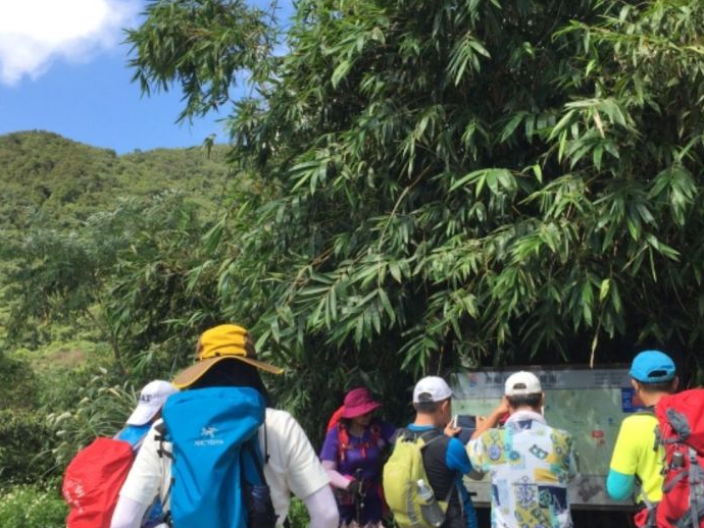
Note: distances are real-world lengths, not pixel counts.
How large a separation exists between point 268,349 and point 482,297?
1.77 metres

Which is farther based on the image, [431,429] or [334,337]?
[334,337]

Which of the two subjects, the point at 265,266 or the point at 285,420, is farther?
the point at 265,266

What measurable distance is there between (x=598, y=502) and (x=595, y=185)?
174cm

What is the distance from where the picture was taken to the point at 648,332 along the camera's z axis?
4.40 metres

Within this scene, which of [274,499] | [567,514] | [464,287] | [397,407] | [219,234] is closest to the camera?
[274,499]

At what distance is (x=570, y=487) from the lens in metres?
4.63

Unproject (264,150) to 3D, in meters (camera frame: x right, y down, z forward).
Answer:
(-0.64, -0.83, 6.15)

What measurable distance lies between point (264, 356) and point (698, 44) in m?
3.28

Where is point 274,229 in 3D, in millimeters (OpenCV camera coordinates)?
(-530, -234, 5738)

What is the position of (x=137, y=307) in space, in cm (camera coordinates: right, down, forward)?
(-202, 41, 785)

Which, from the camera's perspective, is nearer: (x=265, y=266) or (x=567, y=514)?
(x=567, y=514)

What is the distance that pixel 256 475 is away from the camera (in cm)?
244

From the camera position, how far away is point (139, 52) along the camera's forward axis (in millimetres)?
6703

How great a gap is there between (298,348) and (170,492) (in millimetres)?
2815

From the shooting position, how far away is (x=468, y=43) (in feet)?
14.9

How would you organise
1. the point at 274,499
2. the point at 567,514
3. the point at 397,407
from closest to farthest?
1. the point at 274,499
2. the point at 567,514
3. the point at 397,407

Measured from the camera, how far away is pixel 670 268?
13.4ft

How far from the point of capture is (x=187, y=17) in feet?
21.8

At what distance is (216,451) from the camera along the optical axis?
2.36 meters

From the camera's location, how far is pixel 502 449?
12.2 feet

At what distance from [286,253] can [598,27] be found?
2492 mm

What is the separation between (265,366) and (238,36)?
4.27 meters
